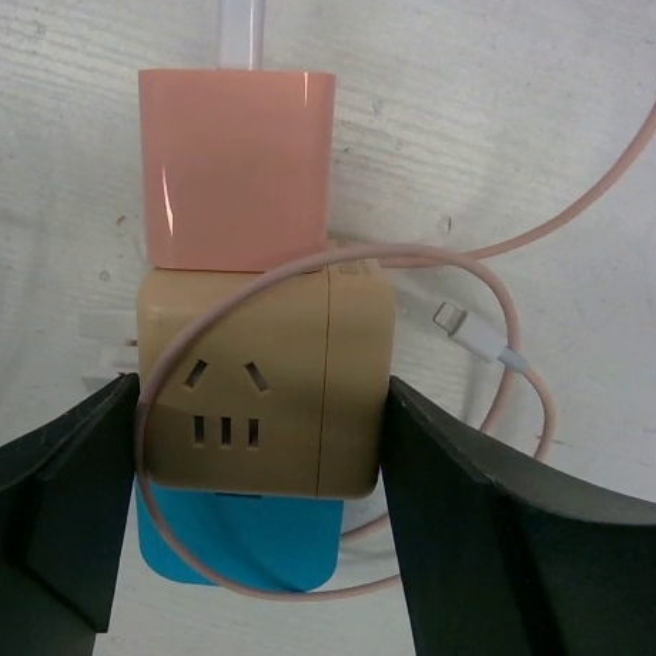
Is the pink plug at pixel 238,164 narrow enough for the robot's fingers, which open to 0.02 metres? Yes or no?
No.
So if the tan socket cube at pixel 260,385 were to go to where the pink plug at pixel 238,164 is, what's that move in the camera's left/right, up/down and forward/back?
0.004 metres left; 0.048 metres up; 0.010 metres back.
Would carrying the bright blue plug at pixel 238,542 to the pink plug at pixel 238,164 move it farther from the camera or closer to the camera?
Closer.
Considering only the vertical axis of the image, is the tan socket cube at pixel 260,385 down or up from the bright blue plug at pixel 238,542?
Up.
